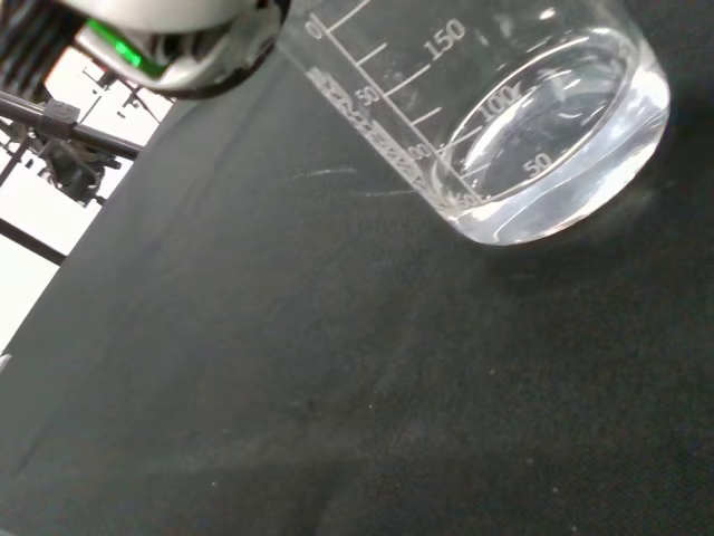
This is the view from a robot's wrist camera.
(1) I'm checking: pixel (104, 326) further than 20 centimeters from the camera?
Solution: yep
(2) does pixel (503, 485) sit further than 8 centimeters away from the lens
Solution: yep
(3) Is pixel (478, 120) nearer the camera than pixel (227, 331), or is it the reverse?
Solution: pixel (478, 120)
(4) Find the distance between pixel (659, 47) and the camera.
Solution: roughly 18 centimeters
